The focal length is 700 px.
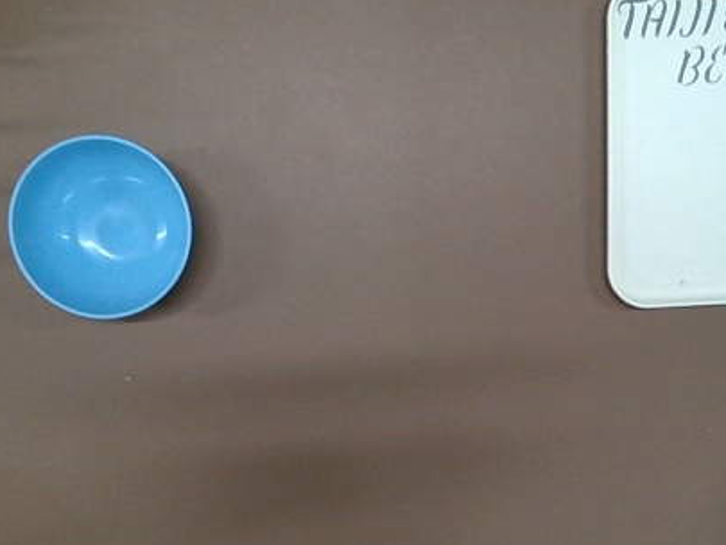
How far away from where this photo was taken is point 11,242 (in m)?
0.511

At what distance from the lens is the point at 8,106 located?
0.553m

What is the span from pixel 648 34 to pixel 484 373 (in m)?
0.301

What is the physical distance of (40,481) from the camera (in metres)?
0.572

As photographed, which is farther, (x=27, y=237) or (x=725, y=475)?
(x=725, y=475)

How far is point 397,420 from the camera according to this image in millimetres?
578

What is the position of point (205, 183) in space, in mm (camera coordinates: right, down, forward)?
(-126, -70, 562)

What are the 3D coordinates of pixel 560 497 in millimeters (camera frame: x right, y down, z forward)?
(170, 194, 587)

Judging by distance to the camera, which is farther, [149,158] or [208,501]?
[208,501]

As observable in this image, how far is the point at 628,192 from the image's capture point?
57.3 cm

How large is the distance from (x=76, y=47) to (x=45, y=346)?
0.788 feet

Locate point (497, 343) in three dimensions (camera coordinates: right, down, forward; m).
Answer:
(0.112, 0.060, 0.577)

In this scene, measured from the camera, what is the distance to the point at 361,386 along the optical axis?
0.576 m

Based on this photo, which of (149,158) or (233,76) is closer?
(149,158)

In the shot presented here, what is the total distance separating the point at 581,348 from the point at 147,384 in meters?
0.363

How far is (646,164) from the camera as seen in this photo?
22.51 inches

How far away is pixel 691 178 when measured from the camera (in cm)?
57.3

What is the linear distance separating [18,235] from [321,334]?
242mm

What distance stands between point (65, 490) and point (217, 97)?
351 millimetres

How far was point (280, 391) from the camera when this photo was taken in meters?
0.574

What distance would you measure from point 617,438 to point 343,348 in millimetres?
247
